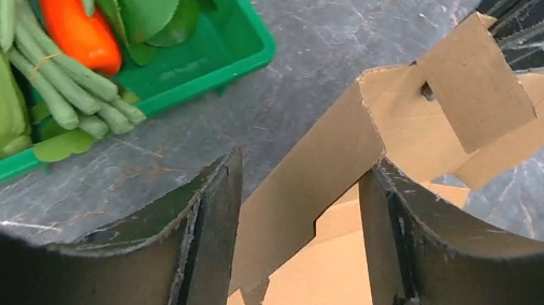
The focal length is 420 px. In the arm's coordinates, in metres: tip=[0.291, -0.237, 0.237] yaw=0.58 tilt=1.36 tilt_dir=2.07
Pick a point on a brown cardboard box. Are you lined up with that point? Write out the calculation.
Brown cardboard box: pixel (490, 117)
Going straight down, the gripper lands at: (290, 165)
Error right in the picture ≈ 0.051 m
Error up in the picture ≈ 0.006 m
Picture right, in the arm's axes = (cos(yaw), sin(yaw)) = (cos(0.58), sin(0.58)) = (0.836, 0.548)
Picture up, in the arm's axes = (-sin(yaw), cos(yaw)) = (-0.548, 0.836)
Move = error right × picture right + error up × picture up = 0.051 × (0.836, 0.548) + 0.006 × (-0.548, 0.836) = (0.039, 0.033) m
New position = tip + move = (0.291, -0.237) + (0.039, 0.033) = (0.330, -0.204) m
Length of the move = √(0.039² + 0.033²) = 0.051 m
Lined up (within 0.02 m)? 0.051 ≥ 0.02, so no
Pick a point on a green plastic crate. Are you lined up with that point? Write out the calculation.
Green plastic crate: pixel (230, 45)
Going straight down, the gripper lands at: (290, 165)
Error right in the picture ≈ 0.010 m (measured parallel to the ground, though from here the point appears left of the landing spot)
Error up in the picture ≈ 0.185 m
Picture right, in the arm's axes = (cos(yaw), sin(yaw)) = (cos(0.58), sin(0.58)) = (0.836, 0.548)
Picture up, in the arm's axes = (-sin(yaw), cos(yaw)) = (-0.548, 0.836)
Move = error right × picture right + error up × picture up = 0.010 × (0.836, 0.548) + 0.185 × (-0.548, 0.836) = (-0.093, 0.160) m
New position = tip + move = (0.291, -0.237) + (-0.093, 0.160) = (0.198, -0.077) m
Length of the move = √((-0.093)² + 0.160²) = 0.185 m
Lined up (within 0.02 m)? 0.185 ≥ 0.02, so no
